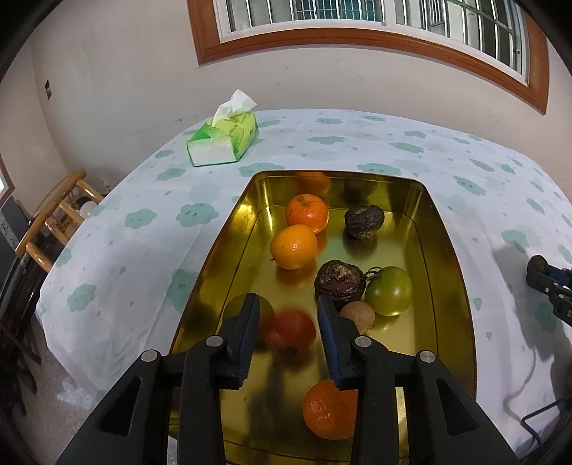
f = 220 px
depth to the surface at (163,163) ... 16.1in
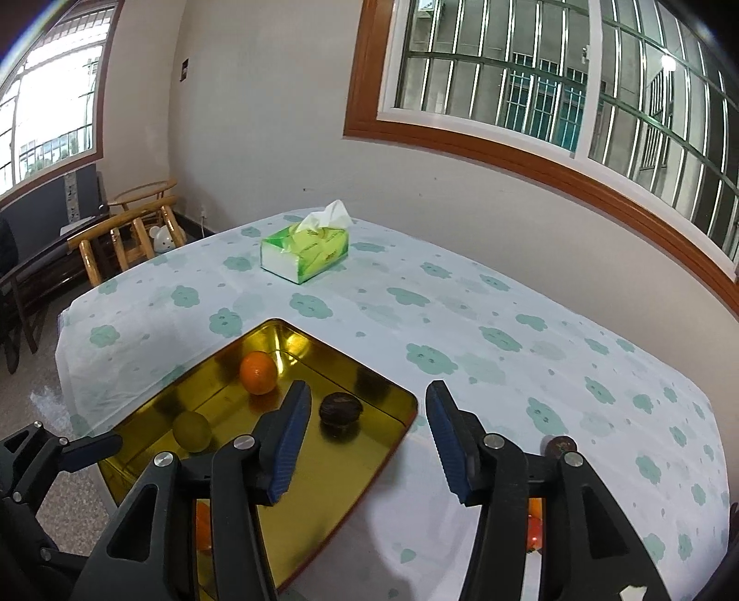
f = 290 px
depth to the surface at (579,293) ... 24.8in
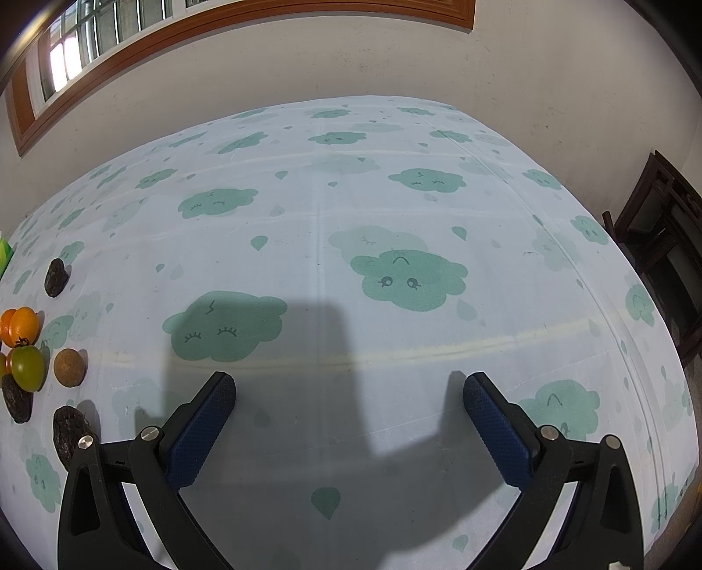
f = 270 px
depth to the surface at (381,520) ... 3.1in
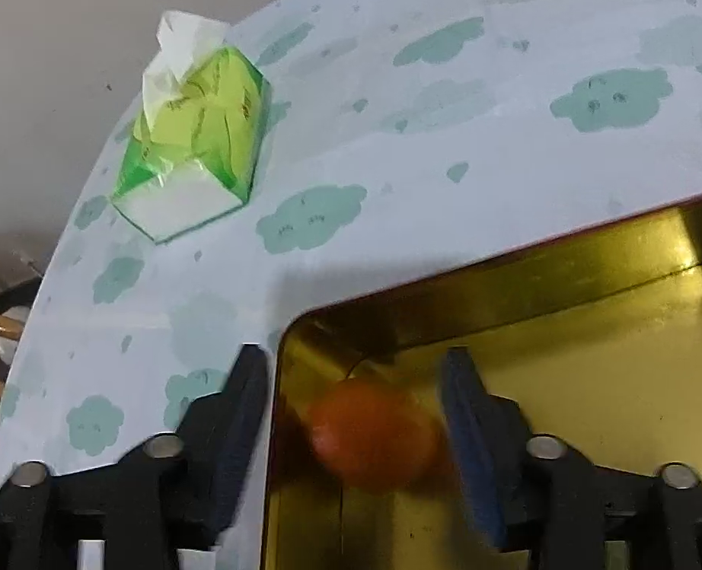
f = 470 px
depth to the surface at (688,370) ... 5.1in
